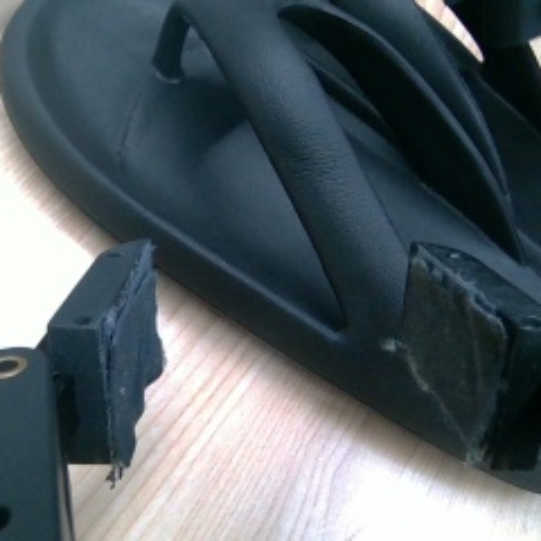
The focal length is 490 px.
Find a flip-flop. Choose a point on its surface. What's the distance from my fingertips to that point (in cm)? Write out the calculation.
Where the fingertips would meet: at (275, 279), depth ≈ 11.2 cm
Flip-flop: at (194, 140), depth ≈ 18.1 cm
Ahead = object depth − fingertip depth = 18.1 − 11.2 = 6.9 cm
Right of the fingertips ≈ -2.4 cm
Down from the fingertips ≈ -5.0 cm
Total distance = √(ahead² + right² + down²) = √(6.9² + (-2.4)² + (-5.0)²) = 8.9 cm
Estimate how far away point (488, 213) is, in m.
0.20
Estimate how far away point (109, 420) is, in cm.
7.7
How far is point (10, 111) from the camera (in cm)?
17.0
